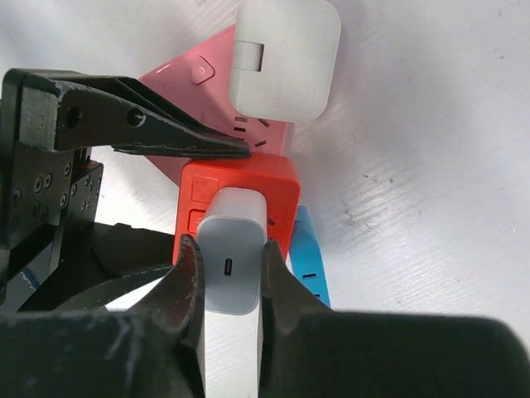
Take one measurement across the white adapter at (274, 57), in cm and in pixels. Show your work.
Actual size ≈ 5.7 cm
Edge pixels: (233, 54), (334, 63)
Size in pixels = √((334 − 233)² + (63 − 54)²) = 101 px
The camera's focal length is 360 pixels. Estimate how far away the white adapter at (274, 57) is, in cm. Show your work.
Distance from the camera = focal length × actual size ÷ size in pixels = 360 × 5.7 ÷ 101 = 20.3 cm
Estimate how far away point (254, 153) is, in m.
0.21
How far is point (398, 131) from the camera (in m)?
0.23
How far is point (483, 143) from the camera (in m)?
0.22
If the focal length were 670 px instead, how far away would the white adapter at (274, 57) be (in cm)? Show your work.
Distance from the camera = focal length × actual size ÷ size in pixels = 670 × 5.7 ÷ 101 = 37.8 cm
